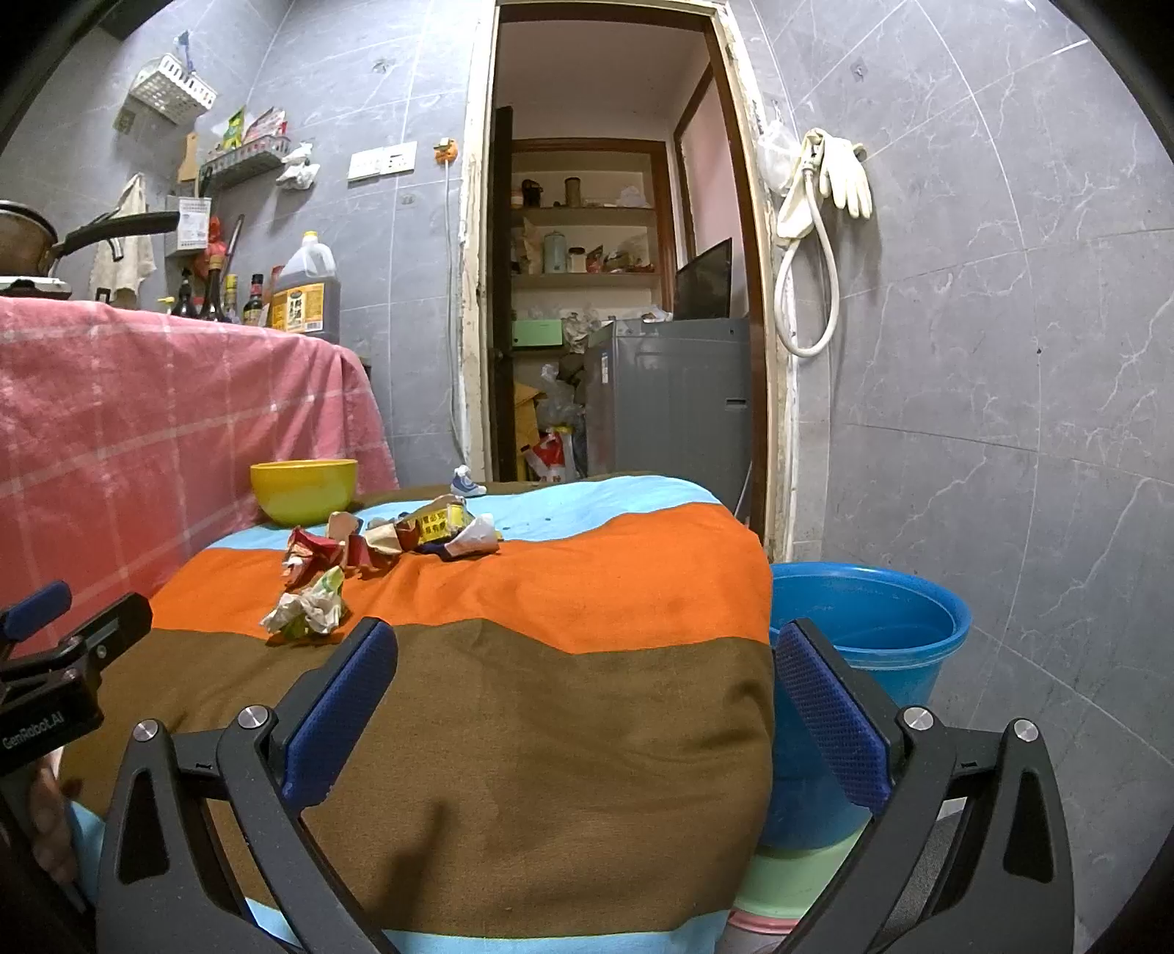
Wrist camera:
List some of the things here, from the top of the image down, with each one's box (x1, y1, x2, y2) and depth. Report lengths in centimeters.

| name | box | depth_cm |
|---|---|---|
| white rubber glove | [776, 129, 823, 243] | 75.9 |
| white rubber glove | [820, 136, 873, 219] | 61.6 |
| plastic oil jug | [270, 231, 340, 343] | 64.8 |
| sauce bottle | [242, 273, 263, 327] | 76.0 |
| gray washing machine | [585, 318, 751, 511] | 131.9 |
| yellow bowl | [250, 459, 357, 526] | 41.0 |
| small blue shoe | [451, 465, 486, 498] | 49.7 |
| crumpled paper wrapper | [444, 513, 500, 558] | 30.1 |
| crumpled paper wrapper | [362, 517, 402, 557] | 28.3 |
| blue plastic bucket | [762, 562, 971, 850] | 41.5 |
| crumpled paper wrapper | [260, 567, 346, 641] | 21.0 |

